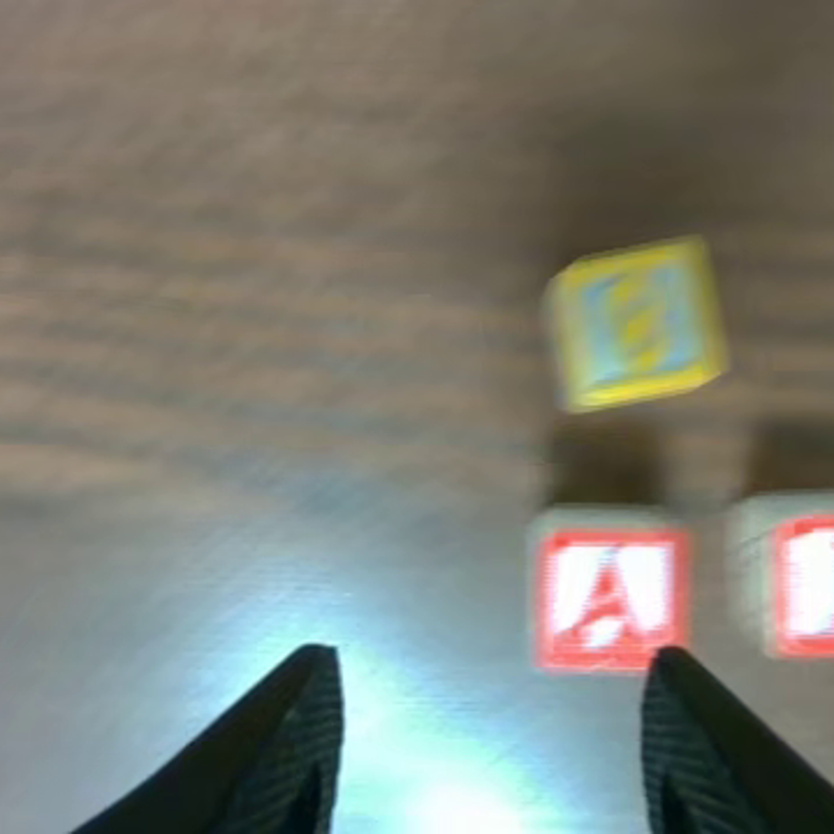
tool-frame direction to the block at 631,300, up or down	up
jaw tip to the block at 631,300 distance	9.1 centimeters
